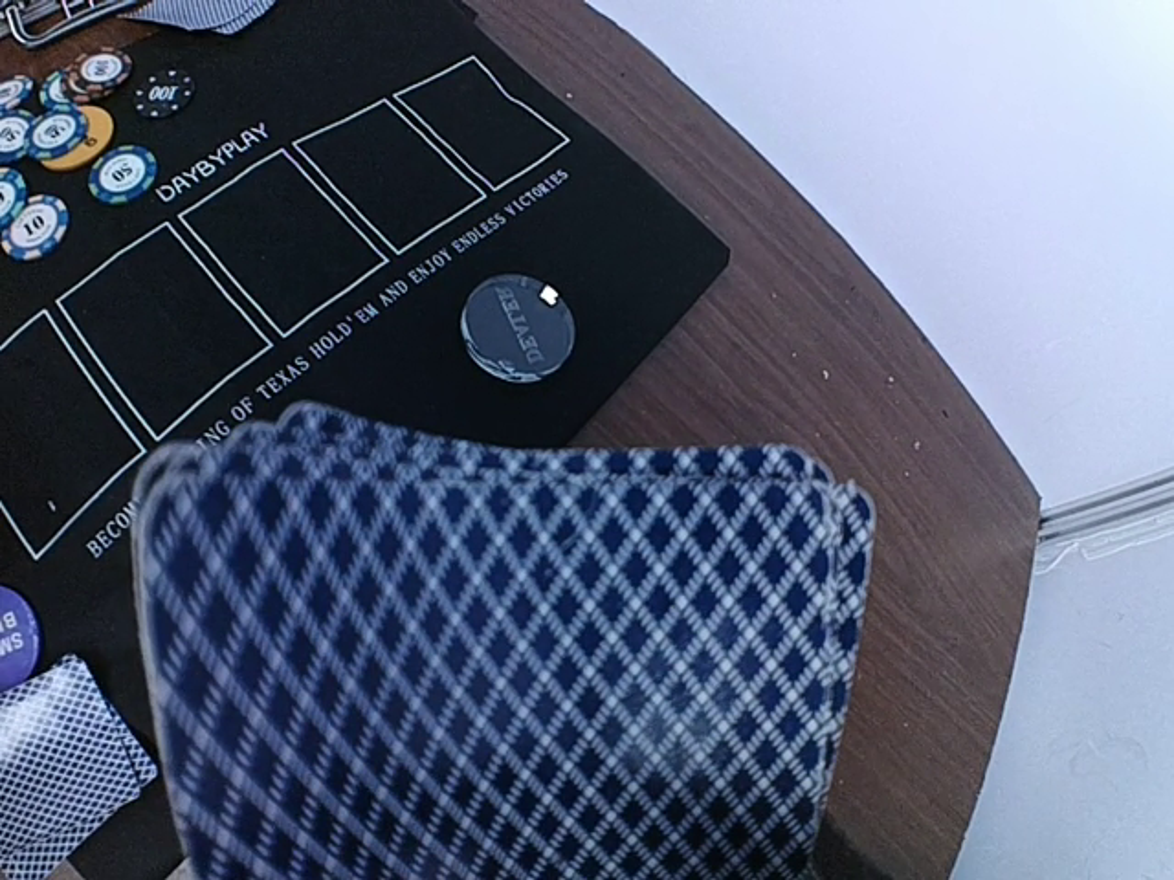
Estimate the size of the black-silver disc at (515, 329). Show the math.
Real span ≈ 6.1 cm
Opposite edges: (461, 329), (575, 329)
Span in pixels = 575 − 461 = 114 px
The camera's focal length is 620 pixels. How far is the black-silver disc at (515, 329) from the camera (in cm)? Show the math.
Depth = focal length × real span / span in pixels = 620 × 6.1 / 114 = 33.2 cm
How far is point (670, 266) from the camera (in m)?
0.379
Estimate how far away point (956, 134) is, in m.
0.401
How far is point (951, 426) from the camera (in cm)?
50.5
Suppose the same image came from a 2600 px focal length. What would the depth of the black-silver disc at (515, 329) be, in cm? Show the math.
Depth = focal length × real span / span in pixels = 2600 × 6.1 / 114 = 139.1 cm
